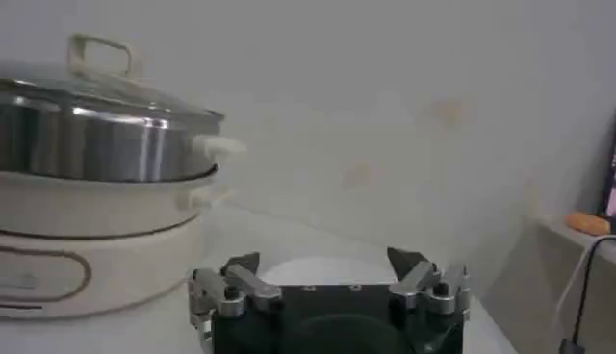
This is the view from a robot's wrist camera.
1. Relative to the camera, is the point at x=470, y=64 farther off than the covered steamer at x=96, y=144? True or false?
true
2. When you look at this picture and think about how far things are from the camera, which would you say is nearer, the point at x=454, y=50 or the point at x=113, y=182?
the point at x=113, y=182
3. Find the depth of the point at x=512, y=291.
0.695 meters
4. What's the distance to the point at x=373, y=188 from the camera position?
0.697 meters
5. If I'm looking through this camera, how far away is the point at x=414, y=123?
0.662 meters
